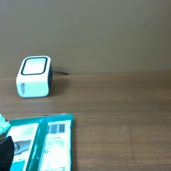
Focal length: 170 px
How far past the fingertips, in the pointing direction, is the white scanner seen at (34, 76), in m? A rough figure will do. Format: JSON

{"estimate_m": 0.37}

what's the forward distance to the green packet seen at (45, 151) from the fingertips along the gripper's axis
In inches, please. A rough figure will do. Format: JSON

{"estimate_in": 6}

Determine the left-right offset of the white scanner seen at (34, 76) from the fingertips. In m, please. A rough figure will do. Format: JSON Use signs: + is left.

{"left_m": 0.17}

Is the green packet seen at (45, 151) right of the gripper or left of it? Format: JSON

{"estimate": "left"}

